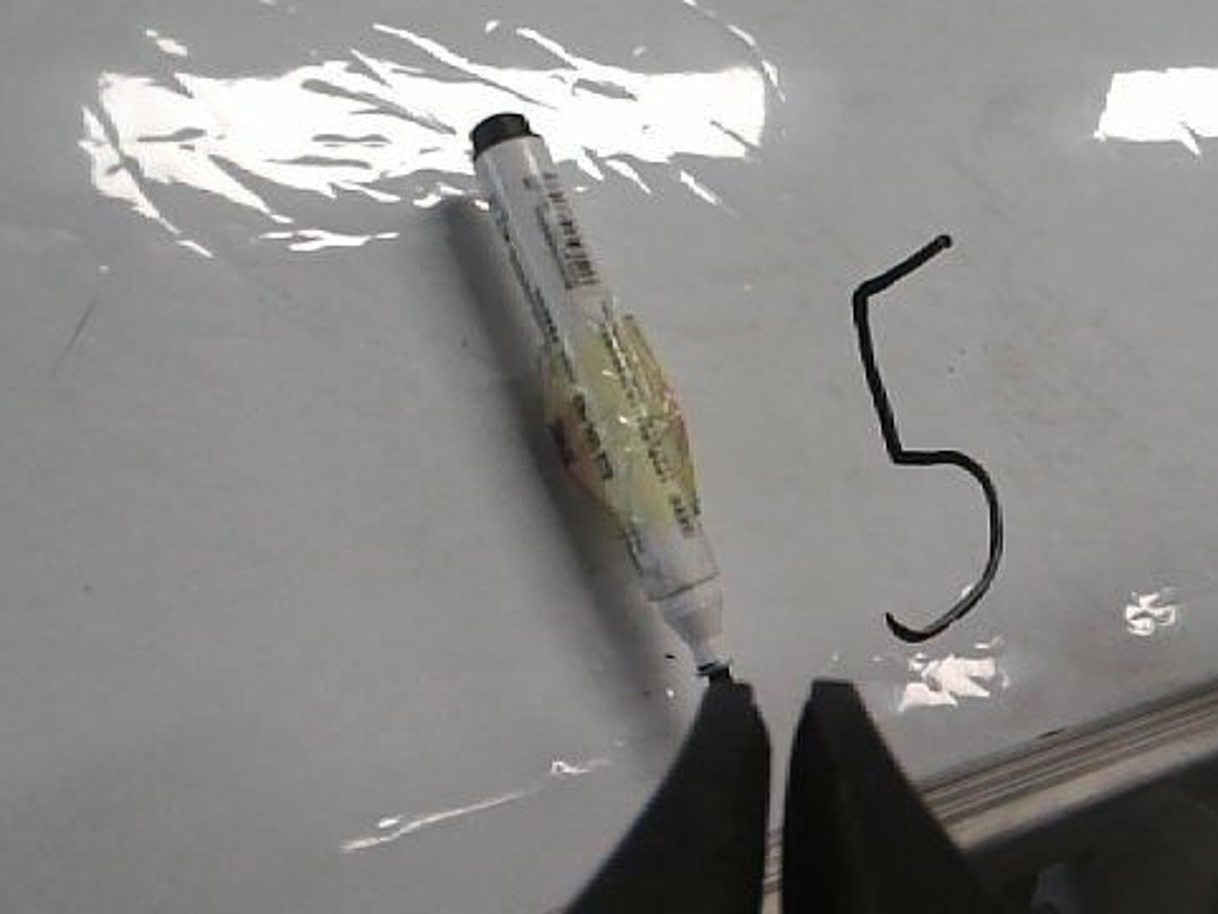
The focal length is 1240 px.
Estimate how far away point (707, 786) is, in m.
0.091
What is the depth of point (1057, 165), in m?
0.351
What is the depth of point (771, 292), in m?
0.294
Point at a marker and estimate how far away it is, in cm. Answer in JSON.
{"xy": [614, 416], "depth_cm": 24.2}
